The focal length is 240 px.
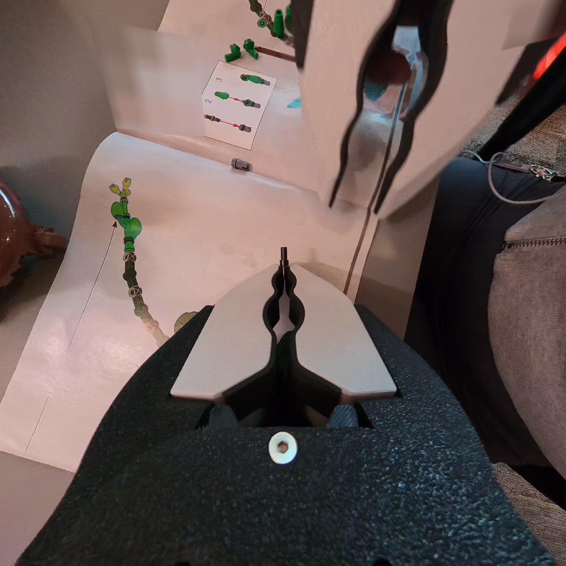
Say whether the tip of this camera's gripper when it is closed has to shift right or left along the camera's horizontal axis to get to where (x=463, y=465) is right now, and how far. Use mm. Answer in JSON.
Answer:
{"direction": "right", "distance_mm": 38}

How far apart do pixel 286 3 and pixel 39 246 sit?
226 mm

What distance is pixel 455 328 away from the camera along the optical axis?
0.245 meters

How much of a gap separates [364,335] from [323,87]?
0.095m

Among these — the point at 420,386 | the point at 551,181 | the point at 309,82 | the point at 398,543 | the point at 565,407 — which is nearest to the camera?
the point at 398,543

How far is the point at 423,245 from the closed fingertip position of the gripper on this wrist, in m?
0.092

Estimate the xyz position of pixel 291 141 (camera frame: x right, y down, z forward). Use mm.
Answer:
(6, -93, 156)

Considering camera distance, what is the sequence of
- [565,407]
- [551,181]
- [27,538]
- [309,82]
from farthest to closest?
[551,181] > [565,407] > [27,538] > [309,82]

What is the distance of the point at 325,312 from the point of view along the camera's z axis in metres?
0.092

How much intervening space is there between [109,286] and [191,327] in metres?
0.094

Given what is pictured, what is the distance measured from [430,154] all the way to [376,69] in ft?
0.191

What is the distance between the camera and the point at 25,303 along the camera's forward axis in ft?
0.464

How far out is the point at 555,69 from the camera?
28.1 cm

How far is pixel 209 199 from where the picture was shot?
0.495 ft

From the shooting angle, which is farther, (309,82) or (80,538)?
(309,82)

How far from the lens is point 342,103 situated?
0.305 feet

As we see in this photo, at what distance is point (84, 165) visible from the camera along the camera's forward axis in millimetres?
151

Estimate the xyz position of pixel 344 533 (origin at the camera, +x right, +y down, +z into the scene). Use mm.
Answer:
(10, 41, 39)

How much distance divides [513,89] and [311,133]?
7.0 cm

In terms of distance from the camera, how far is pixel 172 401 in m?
0.063

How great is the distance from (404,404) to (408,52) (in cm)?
22.0

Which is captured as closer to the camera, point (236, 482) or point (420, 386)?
point (236, 482)

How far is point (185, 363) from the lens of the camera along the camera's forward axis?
0.073 meters

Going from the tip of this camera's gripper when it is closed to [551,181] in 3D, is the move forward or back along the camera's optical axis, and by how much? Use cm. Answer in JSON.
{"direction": "forward", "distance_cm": 11.7}

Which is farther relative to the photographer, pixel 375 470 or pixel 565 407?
pixel 565 407

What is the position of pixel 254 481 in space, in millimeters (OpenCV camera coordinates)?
(-5, 38, 45)

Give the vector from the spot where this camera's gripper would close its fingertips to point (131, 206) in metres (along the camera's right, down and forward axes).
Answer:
(-0.095, -0.039, 0.005)
